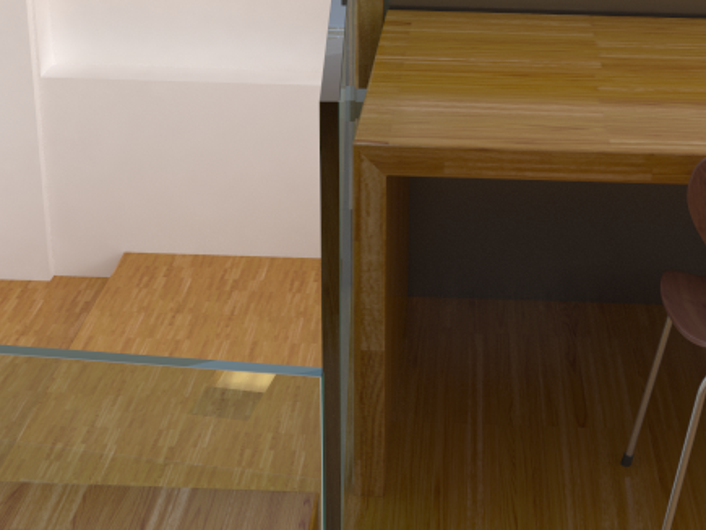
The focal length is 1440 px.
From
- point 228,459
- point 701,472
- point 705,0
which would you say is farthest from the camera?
point 705,0

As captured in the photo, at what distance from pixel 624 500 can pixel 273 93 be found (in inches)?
440

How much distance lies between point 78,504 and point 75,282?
40.7ft

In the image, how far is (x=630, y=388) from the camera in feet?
8.68

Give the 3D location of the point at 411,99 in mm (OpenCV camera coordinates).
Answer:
(93, -263, 2274)

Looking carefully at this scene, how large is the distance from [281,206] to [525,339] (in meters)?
11.0

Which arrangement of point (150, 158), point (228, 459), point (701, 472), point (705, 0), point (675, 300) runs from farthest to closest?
point (150, 158)
point (705, 0)
point (701, 472)
point (675, 300)
point (228, 459)

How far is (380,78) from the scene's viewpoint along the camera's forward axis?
93.5 inches

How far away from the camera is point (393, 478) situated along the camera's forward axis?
94.1 inches

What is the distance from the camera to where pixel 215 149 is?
44.5 ft

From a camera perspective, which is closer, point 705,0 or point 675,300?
point 675,300

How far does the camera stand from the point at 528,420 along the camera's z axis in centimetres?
255

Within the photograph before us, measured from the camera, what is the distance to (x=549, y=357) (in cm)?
276

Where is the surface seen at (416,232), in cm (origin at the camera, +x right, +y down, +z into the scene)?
(13, -7, 293)

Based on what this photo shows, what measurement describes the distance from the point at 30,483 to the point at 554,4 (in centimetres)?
139

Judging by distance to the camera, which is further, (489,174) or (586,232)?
(586,232)

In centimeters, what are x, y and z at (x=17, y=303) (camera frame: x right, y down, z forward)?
(-312, 35, 1371)

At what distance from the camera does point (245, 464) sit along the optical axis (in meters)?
1.97

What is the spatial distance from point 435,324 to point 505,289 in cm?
19

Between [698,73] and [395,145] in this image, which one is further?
[698,73]

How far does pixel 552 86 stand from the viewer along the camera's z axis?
2.34 metres

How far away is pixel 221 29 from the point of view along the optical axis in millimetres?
13499

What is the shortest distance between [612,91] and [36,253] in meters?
12.2
